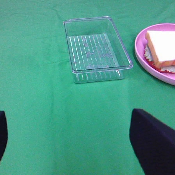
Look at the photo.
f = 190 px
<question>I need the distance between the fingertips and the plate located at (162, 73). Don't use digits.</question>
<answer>forty centimetres</answer>
